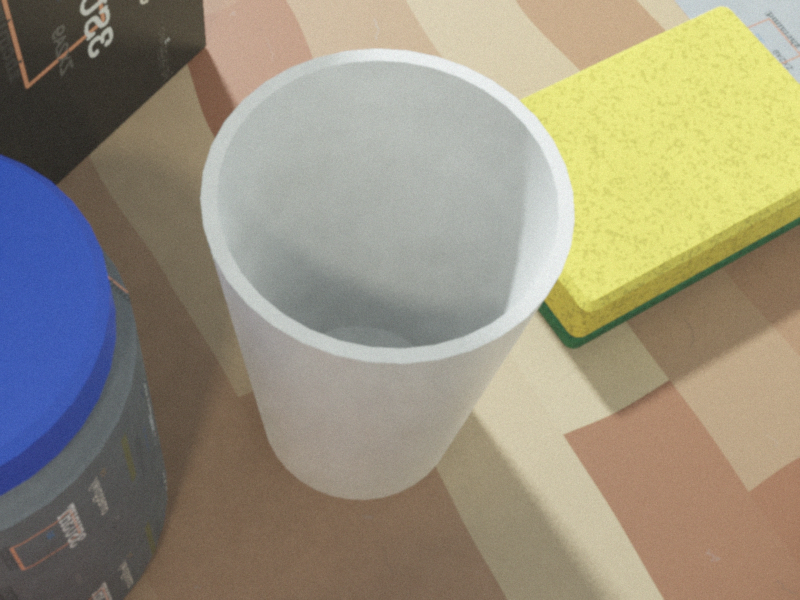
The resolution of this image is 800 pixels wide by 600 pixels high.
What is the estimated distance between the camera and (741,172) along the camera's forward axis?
0.353 metres

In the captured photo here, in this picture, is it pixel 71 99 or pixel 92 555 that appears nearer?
pixel 92 555

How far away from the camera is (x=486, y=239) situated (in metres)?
0.289

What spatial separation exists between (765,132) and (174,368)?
0.582ft

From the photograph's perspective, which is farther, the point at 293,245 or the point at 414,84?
the point at 293,245

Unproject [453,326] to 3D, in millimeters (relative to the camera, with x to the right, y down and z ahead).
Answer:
(13, 7, 320)

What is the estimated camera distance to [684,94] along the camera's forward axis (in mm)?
365

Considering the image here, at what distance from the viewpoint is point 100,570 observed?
0.274m

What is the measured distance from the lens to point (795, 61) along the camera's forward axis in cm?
150.8

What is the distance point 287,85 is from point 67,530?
0.321ft

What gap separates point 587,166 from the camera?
34.9 centimetres

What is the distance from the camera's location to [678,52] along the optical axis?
0.372 metres

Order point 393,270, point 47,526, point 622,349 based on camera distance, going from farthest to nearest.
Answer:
point 622,349
point 393,270
point 47,526

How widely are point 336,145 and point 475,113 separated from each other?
0.033 metres

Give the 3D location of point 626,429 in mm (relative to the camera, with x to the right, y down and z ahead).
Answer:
(60, 35, 339)

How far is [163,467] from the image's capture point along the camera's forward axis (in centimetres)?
30.6

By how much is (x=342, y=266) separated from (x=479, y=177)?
0.178ft
